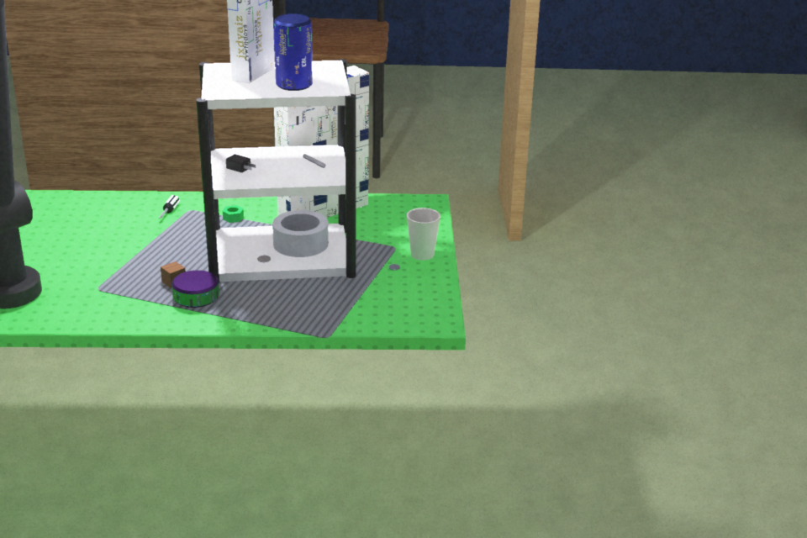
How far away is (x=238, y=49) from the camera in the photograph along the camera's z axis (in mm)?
2030

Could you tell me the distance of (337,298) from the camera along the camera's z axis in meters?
2.112

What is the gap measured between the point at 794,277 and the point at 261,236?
195.2 centimetres

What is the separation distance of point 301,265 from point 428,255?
253 mm

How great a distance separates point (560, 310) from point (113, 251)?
1.501m

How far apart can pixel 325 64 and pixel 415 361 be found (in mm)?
1148

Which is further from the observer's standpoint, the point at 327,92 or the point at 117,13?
the point at 117,13

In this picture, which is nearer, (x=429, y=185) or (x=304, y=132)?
(x=304, y=132)

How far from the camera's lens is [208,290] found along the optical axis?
6.783ft

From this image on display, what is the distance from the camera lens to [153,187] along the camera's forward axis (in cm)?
367.7

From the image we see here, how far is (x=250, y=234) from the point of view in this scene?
90.23 inches

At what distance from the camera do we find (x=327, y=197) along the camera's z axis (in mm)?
2379

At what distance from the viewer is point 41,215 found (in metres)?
2.389

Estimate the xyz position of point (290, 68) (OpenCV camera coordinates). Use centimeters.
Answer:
(-19.8, -35.1, 200.1)

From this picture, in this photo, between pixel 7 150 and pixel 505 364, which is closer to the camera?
pixel 7 150

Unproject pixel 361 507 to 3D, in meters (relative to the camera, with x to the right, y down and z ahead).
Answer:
(-0.096, 0.537, 2.572)

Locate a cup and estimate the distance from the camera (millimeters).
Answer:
[423,232], 2213 millimeters

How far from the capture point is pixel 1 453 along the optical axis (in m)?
2.713
